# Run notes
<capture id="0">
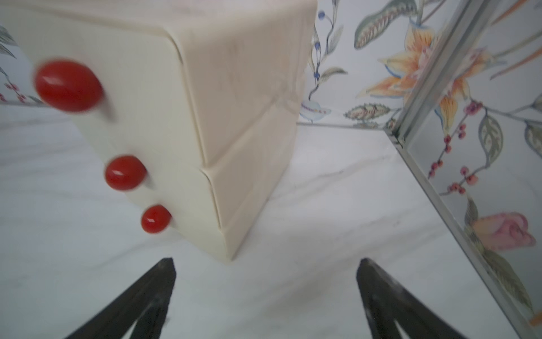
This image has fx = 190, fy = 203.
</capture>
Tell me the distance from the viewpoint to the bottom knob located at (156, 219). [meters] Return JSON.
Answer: {"estimate_m": 0.21}
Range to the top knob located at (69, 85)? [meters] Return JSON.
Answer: {"estimate_m": 0.11}
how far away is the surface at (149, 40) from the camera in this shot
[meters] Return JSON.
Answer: {"estimate_m": 0.08}
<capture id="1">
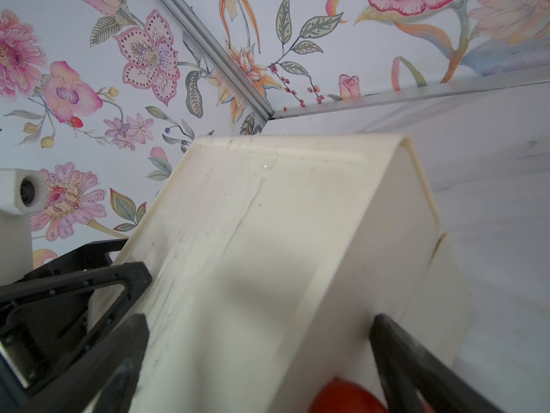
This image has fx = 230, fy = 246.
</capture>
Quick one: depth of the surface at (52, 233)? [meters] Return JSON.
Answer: {"estimate_m": 0.45}
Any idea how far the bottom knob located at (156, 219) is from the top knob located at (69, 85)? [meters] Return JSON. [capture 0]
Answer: {"estimate_m": 0.14}
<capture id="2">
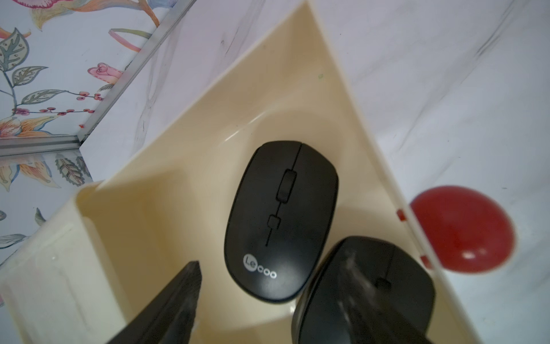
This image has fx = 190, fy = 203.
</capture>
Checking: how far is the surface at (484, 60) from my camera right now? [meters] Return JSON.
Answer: {"estimate_m": 0.19}
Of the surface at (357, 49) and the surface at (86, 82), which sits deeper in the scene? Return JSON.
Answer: {"estimate": "surface at (86, 82)"}
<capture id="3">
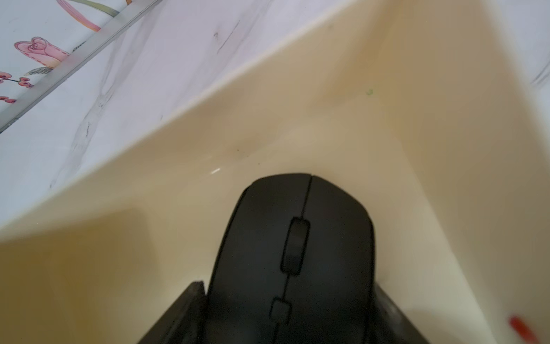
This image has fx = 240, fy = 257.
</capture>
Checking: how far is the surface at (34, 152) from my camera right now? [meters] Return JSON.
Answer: {"estimate_m": 0.39}
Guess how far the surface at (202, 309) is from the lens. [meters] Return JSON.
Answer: {"estimate_m": 0.09}
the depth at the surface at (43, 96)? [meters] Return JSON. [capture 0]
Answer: {"estimate_m": 0.11}
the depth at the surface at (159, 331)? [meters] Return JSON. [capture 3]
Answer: {"estimate_m": 0.07}
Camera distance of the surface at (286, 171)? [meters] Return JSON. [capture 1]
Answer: {"estimate_m": 0.11}
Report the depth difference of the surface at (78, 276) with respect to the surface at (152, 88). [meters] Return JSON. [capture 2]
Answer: {"estimate_m": -0.26}
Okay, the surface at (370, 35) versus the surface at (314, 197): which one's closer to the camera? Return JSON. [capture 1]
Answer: {"estimate": "surface at (314, 197)"}
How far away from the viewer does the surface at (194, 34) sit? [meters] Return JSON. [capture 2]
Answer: {"estimate_m": 0.31}
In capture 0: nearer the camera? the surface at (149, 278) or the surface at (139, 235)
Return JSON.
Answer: {"estimate": "surface at (149, 278)"}
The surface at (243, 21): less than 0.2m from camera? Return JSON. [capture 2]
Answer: {"estimate": false}
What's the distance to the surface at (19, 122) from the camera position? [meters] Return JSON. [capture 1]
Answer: {"estimate_m": 0.38}
